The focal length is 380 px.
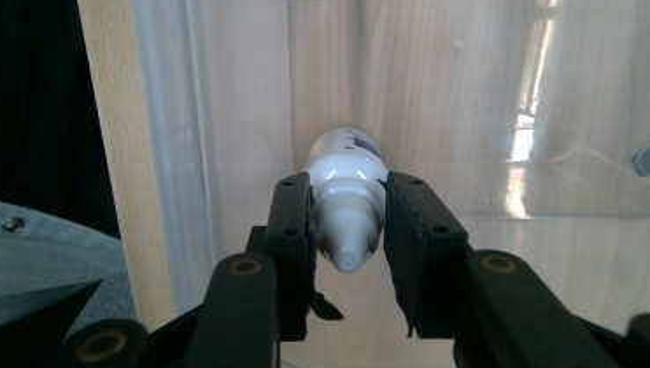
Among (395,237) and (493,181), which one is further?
(493,181)

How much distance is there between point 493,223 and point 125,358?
0.159 meters

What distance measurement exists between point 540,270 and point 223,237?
15.0cm

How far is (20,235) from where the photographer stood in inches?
9.35

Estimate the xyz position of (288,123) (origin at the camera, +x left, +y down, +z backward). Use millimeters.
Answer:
(16, -26, -164)

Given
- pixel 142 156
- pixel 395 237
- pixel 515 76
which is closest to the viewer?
pixel 395 237

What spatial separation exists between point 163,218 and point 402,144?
118 mm

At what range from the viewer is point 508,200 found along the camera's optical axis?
168mm

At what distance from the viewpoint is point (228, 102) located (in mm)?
163

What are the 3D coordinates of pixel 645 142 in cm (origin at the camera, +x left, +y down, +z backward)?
(-13.0, -1.7, -15.6)

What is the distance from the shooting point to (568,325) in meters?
0.054

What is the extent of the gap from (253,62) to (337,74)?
0.116 ft

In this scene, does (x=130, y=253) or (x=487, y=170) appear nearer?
(x=487, y=170)

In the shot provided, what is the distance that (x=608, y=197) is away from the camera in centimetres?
16.4

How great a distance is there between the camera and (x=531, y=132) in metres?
0.158

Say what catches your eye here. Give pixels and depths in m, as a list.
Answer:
- small white bottle (346,195): 0.095 m

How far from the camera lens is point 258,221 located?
0.180m

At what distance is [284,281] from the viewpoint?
0.076 m
